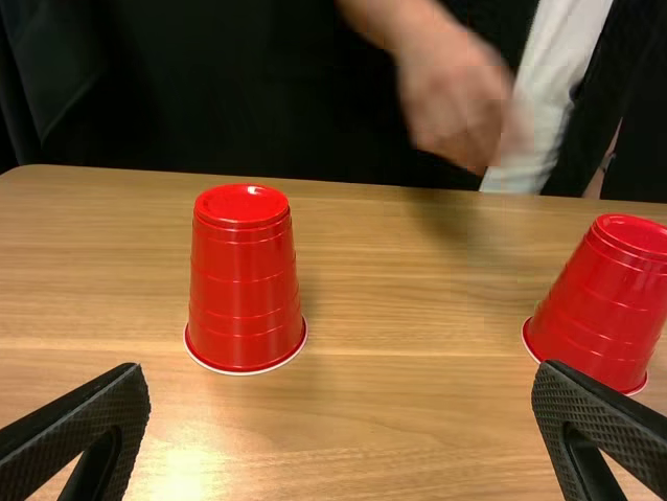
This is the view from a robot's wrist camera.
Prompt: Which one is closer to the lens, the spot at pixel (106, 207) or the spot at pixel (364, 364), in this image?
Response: The spot at pixel (364, 364).

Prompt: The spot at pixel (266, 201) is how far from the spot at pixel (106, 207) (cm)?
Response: Around 31.0 cm.

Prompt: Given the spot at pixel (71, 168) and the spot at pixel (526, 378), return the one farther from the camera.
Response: The spot at pixel (71, 168).

